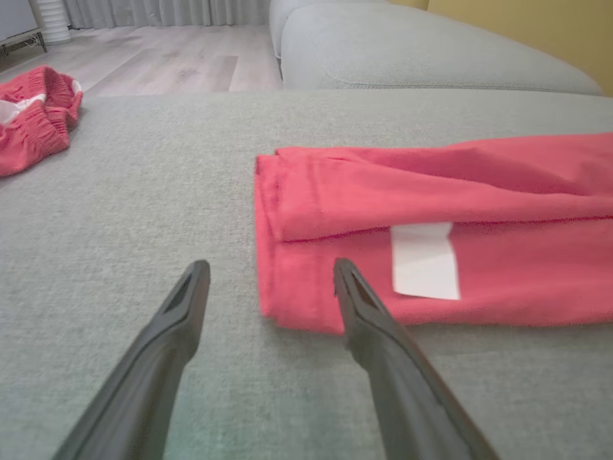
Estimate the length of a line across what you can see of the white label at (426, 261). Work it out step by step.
Actual size: about 3.1 cm
Endpoints: (392, 263), (456, 260)
Size in pixels = sqrt((456 - 392)^2 + (263 - 260)^2) = 64 px
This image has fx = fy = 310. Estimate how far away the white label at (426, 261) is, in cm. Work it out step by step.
Depth = focal length * actual size / size in pixels = 310 * 3.1 / 64 = 15.0 cm
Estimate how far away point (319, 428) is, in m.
0.106
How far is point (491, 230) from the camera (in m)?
0.157
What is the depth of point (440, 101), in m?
0.302
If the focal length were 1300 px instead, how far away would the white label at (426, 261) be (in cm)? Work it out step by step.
Depth = focal length * actual size / size in pixels = 1300 * 3.1 / 64 = 63.0 cm
